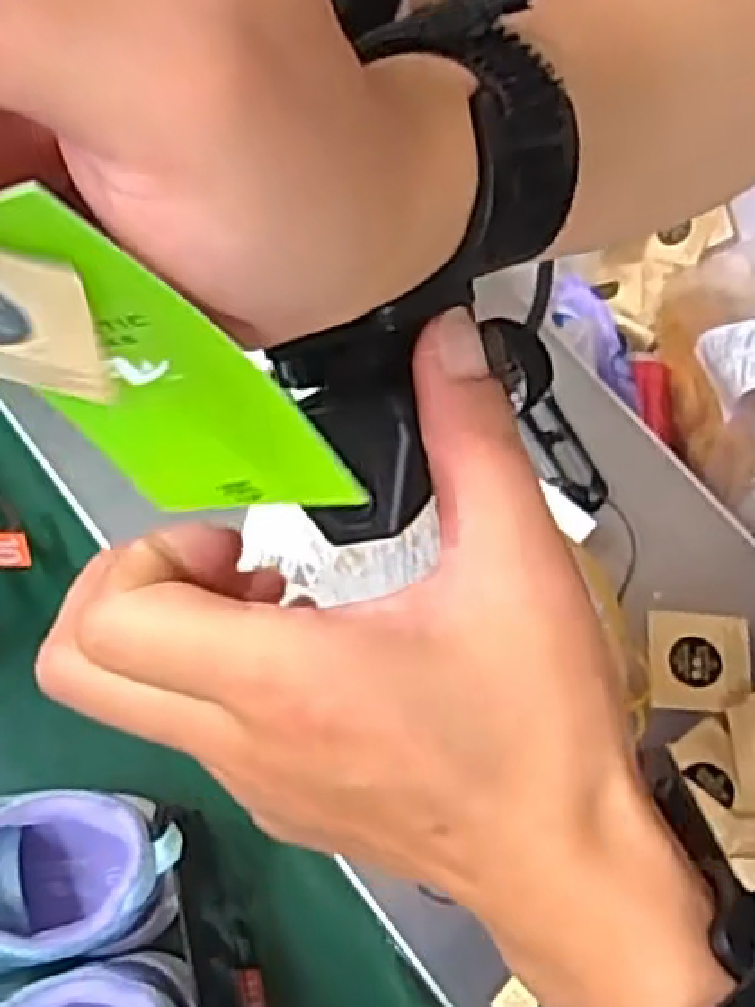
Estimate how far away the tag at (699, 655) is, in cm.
47.9
